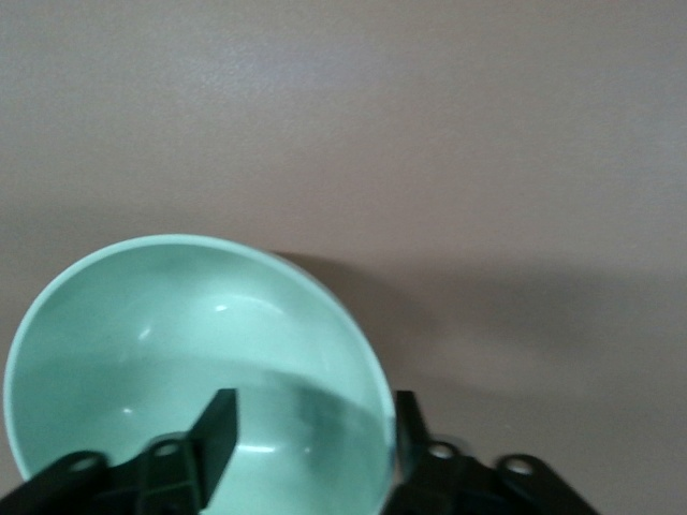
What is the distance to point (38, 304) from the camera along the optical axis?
0.441ft

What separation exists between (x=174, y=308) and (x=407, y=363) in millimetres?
104

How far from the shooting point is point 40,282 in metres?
0.194

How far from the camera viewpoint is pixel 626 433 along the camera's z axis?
0.182 meters

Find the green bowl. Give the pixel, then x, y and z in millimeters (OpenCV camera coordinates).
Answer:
[161,322], at (-79, 27, 176)

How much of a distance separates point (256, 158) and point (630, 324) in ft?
0.567

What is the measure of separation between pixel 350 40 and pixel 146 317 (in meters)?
0.140

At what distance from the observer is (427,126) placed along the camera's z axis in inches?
6.55

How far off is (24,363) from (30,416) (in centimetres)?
2.1

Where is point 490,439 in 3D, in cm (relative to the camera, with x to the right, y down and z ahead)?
(6.6, 8.2, 18.8)

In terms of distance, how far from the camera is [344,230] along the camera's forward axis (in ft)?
0.580

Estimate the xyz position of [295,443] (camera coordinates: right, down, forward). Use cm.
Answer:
(-2.2, 8.2, 18.4)

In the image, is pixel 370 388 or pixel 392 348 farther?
pixel 392 348

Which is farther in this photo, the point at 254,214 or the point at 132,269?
the point at 254,214

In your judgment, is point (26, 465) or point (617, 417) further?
point (617, 417)

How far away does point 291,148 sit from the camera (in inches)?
6.80

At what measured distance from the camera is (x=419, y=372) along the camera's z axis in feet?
0.609

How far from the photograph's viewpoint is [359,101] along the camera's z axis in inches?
6.58
